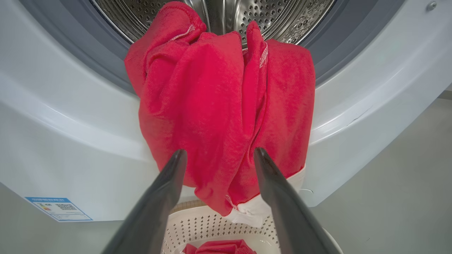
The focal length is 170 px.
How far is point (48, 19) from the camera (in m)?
0.123
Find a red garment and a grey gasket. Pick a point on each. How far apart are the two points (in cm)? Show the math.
Red garment: pixel (219, 105), depth ≈ 14.7 cm
Grey gasket: pixel (105, 63), depth ≈ 16.1 cm
Gap in the image plane ≈ 11.7 cm
Depth gap = 16.1 − 14.7 = 1.4 cm
Total distance = √(gap in the image plane² + depth gap²) = √(11.7² + 1.4²) = 11.8 cm
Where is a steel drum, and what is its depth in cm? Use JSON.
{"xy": [283, 14], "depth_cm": 42.6}
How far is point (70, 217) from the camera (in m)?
0.306
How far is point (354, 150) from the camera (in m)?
0.212
